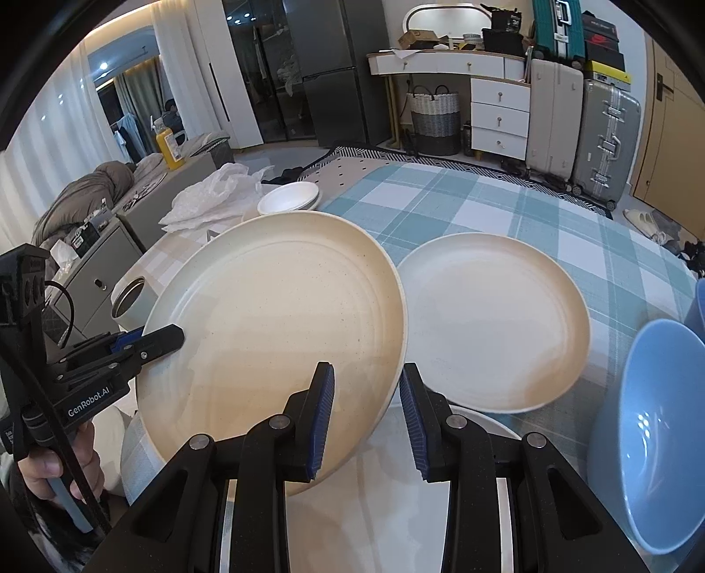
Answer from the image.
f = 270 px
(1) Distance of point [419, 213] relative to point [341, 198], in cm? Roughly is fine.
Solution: 15 cm.
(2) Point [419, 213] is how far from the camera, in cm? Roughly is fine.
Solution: 39 cm.
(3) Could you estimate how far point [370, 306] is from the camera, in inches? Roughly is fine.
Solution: 6 in.
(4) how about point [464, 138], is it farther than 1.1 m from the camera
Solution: Yep.
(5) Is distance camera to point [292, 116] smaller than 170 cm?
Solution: Nope.
